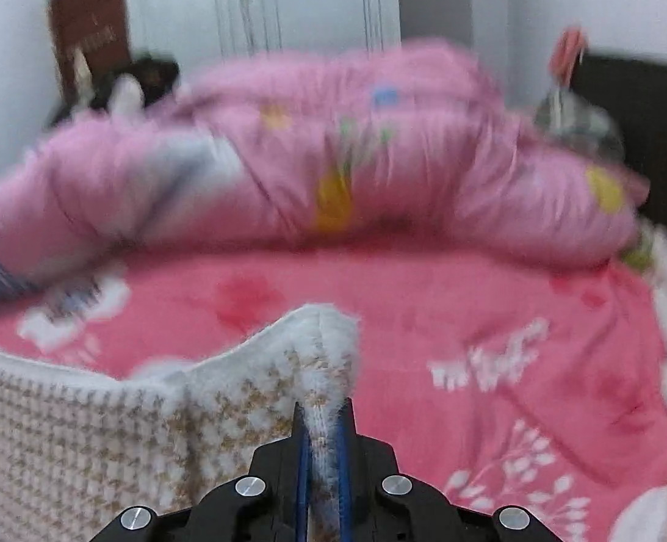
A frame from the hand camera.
The camera is separated from the pink flowered bed at pixel x=440, y=309 by 0.453 meters.
In this photo, of the spot at pixel x=387, y=307 and the spot at pixel x=445, y=469, the one closer to the camera is the spot at pixel x=445, y=469.
Comparing the spot at pixel x=363, y=430 and the spot at pixel x=251, y=47, the smaller distance from the camera belongs to the spot at pixel x=363, y=430.
The spot at pixel x=387, y=307 and the spot at pixel x=551, y=451 sit about 0.262 meters from each other.
The camera sees the spot at pixel x=551, y=451 at a depth of 0.267 meters.
The spot at pixel x=205, y=234 has a depth from the camera of 0.612 meters.
The spot at pixel x=600, y=255 appears at a camera distance of 0.507 meters.
